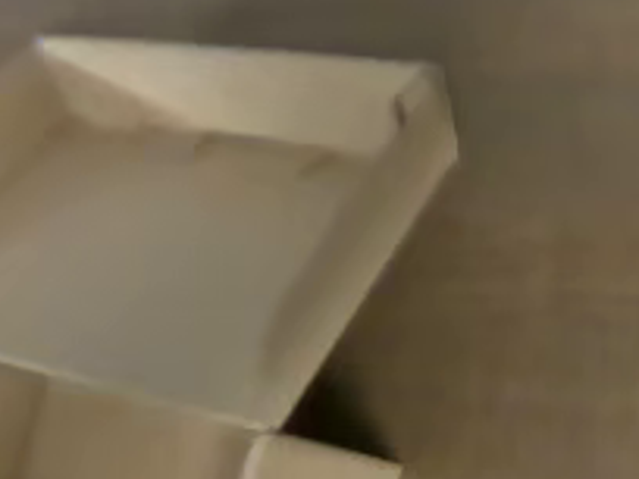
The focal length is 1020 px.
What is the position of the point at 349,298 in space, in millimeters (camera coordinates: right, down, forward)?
(11, 21, 352)

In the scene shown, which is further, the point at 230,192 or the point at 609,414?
the point at 230,192

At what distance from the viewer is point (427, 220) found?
41.5cm

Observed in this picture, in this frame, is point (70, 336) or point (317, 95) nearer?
point (70, 336)

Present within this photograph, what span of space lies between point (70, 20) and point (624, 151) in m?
0.31

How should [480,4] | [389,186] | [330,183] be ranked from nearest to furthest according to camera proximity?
[389,186] → [330,183] → [480,4]

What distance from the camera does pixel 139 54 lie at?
43.3 centimetres

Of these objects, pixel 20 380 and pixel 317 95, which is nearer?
pixel 317 95

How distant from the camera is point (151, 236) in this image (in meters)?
0.40

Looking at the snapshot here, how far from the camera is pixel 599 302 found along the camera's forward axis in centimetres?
36.9

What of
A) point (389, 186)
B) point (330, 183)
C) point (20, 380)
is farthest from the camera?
point (20, 380)

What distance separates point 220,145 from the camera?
0.44m

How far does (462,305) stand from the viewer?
1.299 feet

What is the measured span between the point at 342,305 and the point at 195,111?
13.3 centimetres

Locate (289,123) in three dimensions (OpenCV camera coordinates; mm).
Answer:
(-11, -46, 418)

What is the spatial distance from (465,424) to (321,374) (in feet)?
0.22

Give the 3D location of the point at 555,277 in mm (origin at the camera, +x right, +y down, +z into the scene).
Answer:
(91, 14, 381)

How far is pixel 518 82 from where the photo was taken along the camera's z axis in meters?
0.41

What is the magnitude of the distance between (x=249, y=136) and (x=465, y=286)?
11.3 cm

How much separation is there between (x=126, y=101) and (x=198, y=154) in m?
0.05

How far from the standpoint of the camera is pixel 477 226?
403 millimetres

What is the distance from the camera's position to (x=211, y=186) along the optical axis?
0.42 metres

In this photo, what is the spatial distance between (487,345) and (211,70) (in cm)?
15.4
